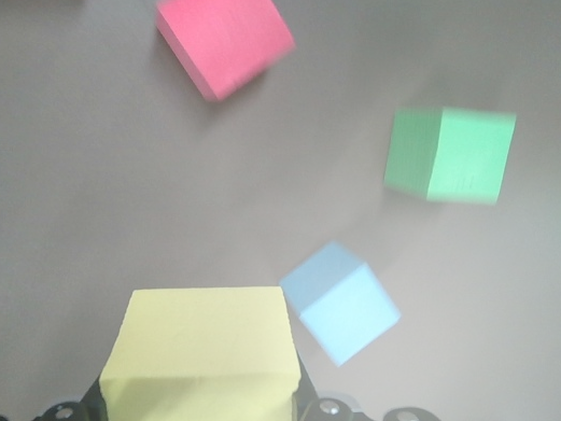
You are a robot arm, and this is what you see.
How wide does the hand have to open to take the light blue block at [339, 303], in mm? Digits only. 64
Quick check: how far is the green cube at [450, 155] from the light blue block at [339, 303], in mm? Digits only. 132
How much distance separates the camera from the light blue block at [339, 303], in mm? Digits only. 307
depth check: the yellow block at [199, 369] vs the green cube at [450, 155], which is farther green cube
